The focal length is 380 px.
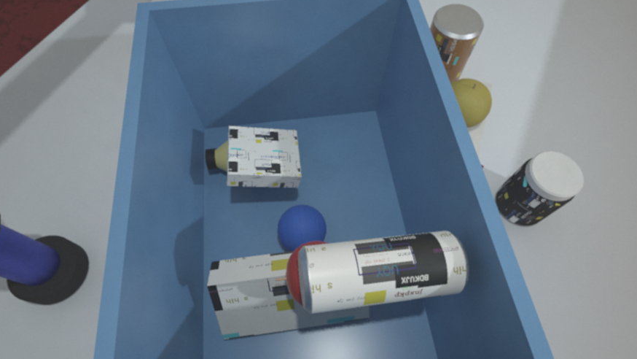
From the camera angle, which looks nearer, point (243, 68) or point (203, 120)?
point (243, 68)

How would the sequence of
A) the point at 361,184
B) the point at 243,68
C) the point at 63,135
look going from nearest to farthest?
the point at 243,68 < the point at 361,184 < the point at 63,135

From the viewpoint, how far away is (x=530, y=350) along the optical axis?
250mm

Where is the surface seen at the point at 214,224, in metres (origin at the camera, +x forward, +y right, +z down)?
(0.518, -0.143, 0.062)

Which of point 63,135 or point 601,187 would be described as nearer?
point 601,187

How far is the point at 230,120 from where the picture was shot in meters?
0.58

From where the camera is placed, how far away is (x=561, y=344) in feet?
1.49

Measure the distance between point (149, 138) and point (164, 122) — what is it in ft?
0.18

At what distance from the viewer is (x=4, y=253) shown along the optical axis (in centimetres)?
38.0

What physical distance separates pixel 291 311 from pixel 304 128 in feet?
0.93

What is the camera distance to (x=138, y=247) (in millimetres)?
303

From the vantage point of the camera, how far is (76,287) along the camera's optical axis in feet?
1.55

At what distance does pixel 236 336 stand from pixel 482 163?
421 mm

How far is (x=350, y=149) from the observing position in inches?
22.56

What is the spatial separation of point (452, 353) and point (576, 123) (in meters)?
0.44

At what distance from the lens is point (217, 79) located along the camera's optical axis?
0.50 metres

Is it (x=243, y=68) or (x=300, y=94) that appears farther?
(x=300, y=94)

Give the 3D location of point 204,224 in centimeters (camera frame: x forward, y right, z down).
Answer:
(51.8, -15.7, 6.2)

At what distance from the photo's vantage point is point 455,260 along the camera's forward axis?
297 mm

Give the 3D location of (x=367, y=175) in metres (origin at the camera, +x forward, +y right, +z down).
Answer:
(0.553, 0.073, -0.006)

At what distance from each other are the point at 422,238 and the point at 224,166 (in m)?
0.31

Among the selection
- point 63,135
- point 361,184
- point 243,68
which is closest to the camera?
point 243,68

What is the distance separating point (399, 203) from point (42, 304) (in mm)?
474
